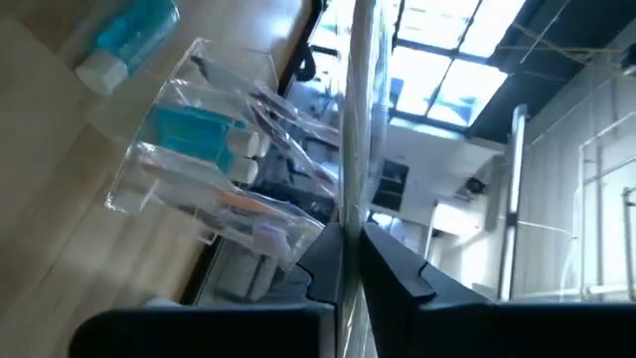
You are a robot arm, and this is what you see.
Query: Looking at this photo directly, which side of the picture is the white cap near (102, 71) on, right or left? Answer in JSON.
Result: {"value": "left"}
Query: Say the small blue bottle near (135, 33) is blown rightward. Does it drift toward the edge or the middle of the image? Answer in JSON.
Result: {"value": "the middle"}
